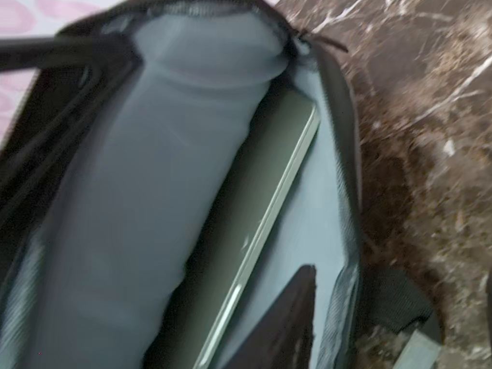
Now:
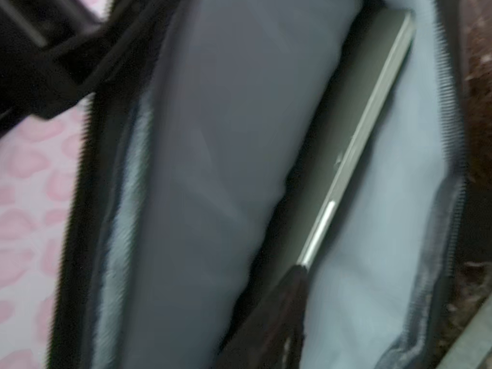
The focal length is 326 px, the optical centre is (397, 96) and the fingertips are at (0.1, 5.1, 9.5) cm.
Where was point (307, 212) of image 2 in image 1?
[210, 300]
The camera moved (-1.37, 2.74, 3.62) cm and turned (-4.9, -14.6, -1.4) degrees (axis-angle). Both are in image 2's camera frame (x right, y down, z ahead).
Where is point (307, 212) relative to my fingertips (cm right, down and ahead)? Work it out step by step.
In image 1: (210, 300)
Lens distortion: small, but non-square pixels can throw off triangulation
Depth ≈ 18.8 cm
Right of the camera ≈ -5.2 cm
Down from the camera ≈ 6.2 cm
From the fingertips = (right, down, depth) − fingertips = (-5.2, 6.2, 18.8) − (0.1, 5.1, 9.5) = (-5.3, 1.1, 9.3) cm
Between the fingers? no
